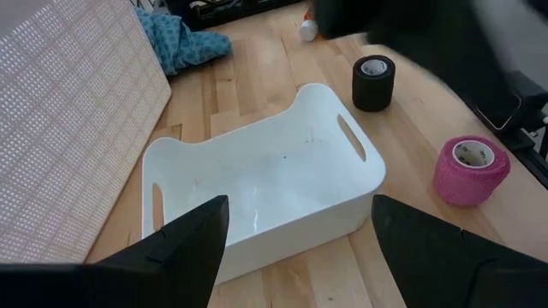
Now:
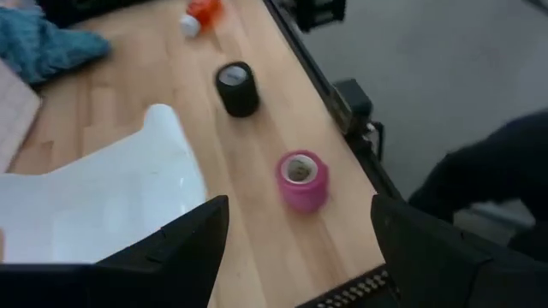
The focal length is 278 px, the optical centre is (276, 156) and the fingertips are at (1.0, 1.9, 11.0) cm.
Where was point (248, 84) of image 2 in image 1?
[390, 76]
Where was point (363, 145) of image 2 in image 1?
[525, 143]
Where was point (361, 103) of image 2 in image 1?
[538, 93]
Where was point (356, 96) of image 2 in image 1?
[529, 87]
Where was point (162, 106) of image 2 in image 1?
[316, 85]
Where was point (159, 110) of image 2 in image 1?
[313, 89]
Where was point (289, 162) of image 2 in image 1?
[457, 147]
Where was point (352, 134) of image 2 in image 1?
[509, 132]
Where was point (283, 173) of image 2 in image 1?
[454, 156]
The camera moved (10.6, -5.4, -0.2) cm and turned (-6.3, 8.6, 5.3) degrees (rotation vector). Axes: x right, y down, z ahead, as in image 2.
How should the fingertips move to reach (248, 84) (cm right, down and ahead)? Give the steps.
Same point in image 1: (390, 76)
Lens distortion: small
With the camera's turn undone = (390, 76) rotated by (6.3, -8.6, -5.3) degrees = (338, 38)
Shift in x = 338 − 248 = 90 px
Pixels from centre = 338 − 276 = 62 px
Depth = (focal length × move right − pixels from centre × move ahead) / shift = (278 × 10.6 − 62 × (-0.2)) / 90 = (2946.8 − (-12.4)) / 90 = 2959.2 / 90 = 32.9 cm
Right of the camera = (x − centre x) × depth / focal length = (248 − 276) × 32.9 / 278 = -3.3 cm
Down from the camera = (y − centre y) × depth / focal length = (84 − 156) × 32.9 / 278 = -8.5 cm
Offset = (right, down, depth) − fingertips = (-3.3, -8.5, 32.9) − (1.0, 1.9, 11.0) = (-4.3, -10.4, 21.9) cm
Between the fingers? no
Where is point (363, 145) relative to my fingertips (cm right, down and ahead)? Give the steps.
Same point in image 1: (525, 143)
Lens distortion: small
With the camera's turn undone = (525, 143) rotated by (6.3, -8.6, -5.3) degrees = (458, 96)
Shift in x = 458 − 363 = 95 px
Pixels from centre = 458 − 276 = 182 px
Depth = (focal length × move right − pixels from centre × move ahead) / shift = (278 × 10.6 − 182 × (-0.2)) / 95 = (2946.8 − (-36.4)) / 95 = 2983.2 / 95 = 31.4 cm
Right of the camera = (x − centre x) × depth / focal length = (363 − 276) × 31.4 / 278 = 9.8 cm
Down from the camera = (y − centre y) × depth / focal length = (145 − 156) × 31.4 / 278 = -1.2 cm
Offset = (right, down, depth) − fingertips = (9.8, -1.2, 31.4) − (1.0, 1.9, 11.0) = (8.8, -3.1, 20.4) cm
Between the fingers? no
